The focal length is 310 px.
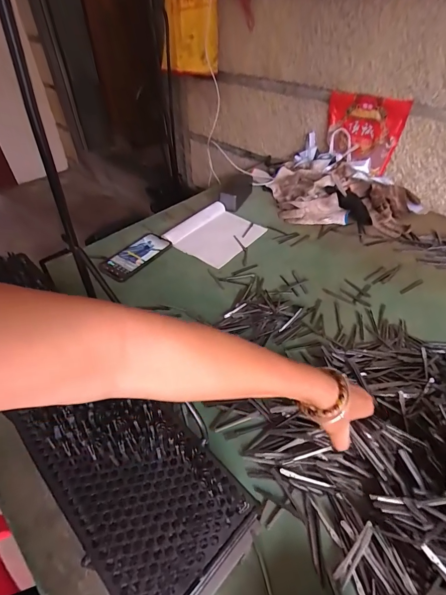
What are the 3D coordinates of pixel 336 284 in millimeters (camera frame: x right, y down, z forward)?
(233, -25, 647)

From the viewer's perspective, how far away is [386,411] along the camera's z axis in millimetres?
432

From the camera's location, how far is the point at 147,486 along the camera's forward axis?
325 millimetres

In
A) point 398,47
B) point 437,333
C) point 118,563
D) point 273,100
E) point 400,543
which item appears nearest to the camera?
point 118,563

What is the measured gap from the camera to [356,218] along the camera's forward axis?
0.806m

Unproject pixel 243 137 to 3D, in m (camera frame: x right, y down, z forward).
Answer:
(0.076, -0.589, 1.179)

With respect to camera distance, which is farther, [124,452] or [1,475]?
[1,475]

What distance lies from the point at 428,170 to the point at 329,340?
60.2 centimetres

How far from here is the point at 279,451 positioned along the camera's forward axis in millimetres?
403

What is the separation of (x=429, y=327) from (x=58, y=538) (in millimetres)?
634

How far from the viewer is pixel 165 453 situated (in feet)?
1.150

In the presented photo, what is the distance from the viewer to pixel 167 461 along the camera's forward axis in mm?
345

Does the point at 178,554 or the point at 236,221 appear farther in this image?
the point at 236,221

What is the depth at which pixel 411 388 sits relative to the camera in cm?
44.2

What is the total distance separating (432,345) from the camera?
1.748 ft

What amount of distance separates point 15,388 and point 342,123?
1.002m

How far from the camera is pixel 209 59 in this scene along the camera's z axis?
39.54 inches

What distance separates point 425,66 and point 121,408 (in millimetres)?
956

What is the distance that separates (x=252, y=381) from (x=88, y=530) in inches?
8.33

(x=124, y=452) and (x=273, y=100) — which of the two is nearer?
(x=124, y=452)

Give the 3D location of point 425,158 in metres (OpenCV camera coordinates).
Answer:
(0.519, -0.356, 0.820)

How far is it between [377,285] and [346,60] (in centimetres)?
60.5

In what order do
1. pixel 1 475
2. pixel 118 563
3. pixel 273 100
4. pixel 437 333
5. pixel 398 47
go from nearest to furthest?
pixel 118 563
pixel 1 475
pixel 437 333
pixel 398 47
pixel 273 100
